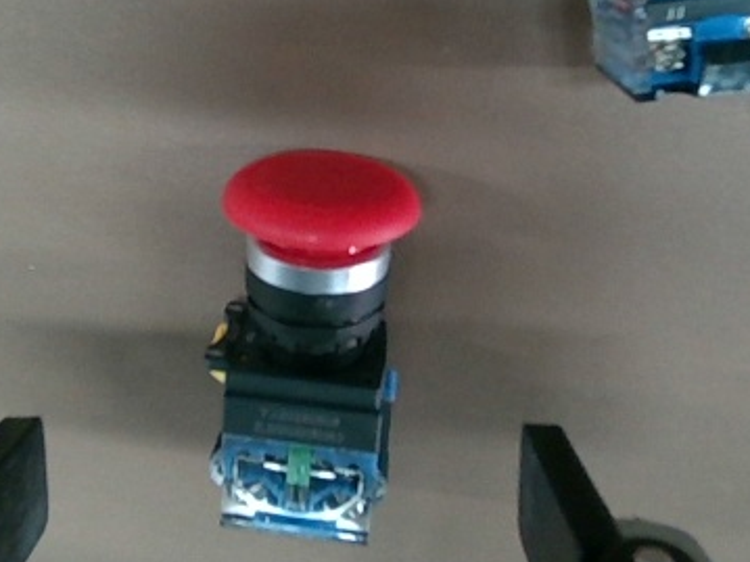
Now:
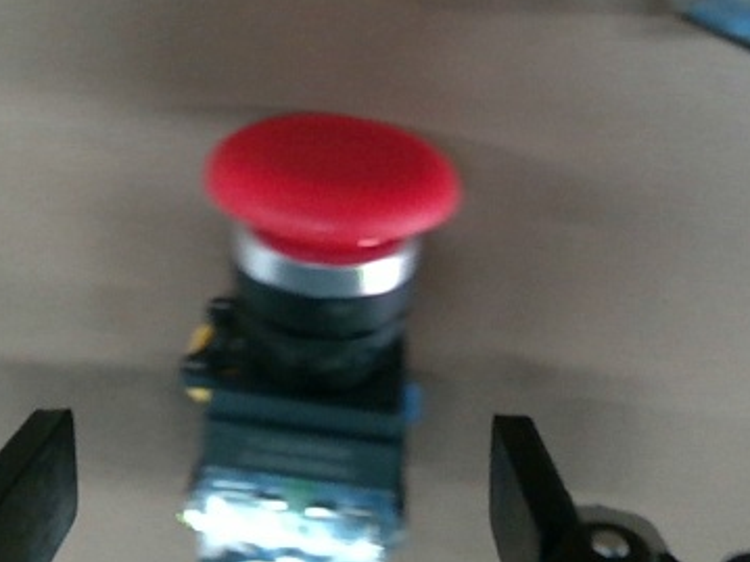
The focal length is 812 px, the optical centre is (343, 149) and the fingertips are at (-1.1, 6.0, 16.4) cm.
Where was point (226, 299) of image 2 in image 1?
[239, 303]
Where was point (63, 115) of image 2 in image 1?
[80, 123]
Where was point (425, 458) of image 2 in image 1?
[402, 411]
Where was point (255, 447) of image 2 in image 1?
[264, 418]
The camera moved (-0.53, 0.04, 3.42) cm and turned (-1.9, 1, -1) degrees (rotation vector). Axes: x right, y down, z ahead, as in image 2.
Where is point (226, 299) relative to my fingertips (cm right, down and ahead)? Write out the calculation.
Match in image 1: (239, 303)
Lens distortion: small
Without the rotation = (239, 303) rotated by (1.9, -1, 1) degrees = (223, 274)
Shift in y = 274 - 299 = -25 px
Pixels from centre = 274 - 149 = 125 px
Depth = (focal length · move down - pixels from centre · move ahead) / shift = (812 · 0.04 - 125 · 3.42) / (-25) = (32.48 - 427.5) / (-25) = -395.02 / (-25) = 15.8 cm
Right of the camera = (x - centre x) · depth / focal length = (226 - 343) · 15.8 / 812 = -2.3 cm
Down from the camera = (y - centre y) · depth / focal length = (299 - 149) · 15.8 / 812 = 2.9 cm
Offset = (right, down, depth) - fingertips = (-2.3, 2.9, 15.8) - (-1.1, 6.0, 16.4) = (-1.2, -3.1, -0.6) cm
If I closed now, would that point be between the fingertips? no
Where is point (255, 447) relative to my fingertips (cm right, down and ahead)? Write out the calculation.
Match in image 1: (264, 418)
Lens distortion: small
Without the rotation = (264, 418) rotated by (1.9, -1, 1) degrees = (246, 387)
Shift in y = 387 - 447 = -60 px
Pixels from centre = 387 - 149 = 238 px
Depth = (focal length · move down - pixels from centre · move ahead) / shift = (812 · 0.04 - 238 · 3.42) / (-60) = (32.48 - 813.96) / (-60) = -781.48 / (-60) = 13.0 cm
Right of the camera = (x - centre x) · depth / focal length = (255 - 343) · 13.0 / 812 = -1.4 cm
Down from the camera = (y - centre y) · depth / focal length = (447 - 149) · 13.0 / 812 = 4.8 cm
Offset = (right, down, depth) - fingertips = (-1.4, 4.8, 13.0) - (-1.1, 6.0, 16.4) = (-0.3, -1.2, -3.4) cm
If I closed now, would that point be between the fingertips? maybe
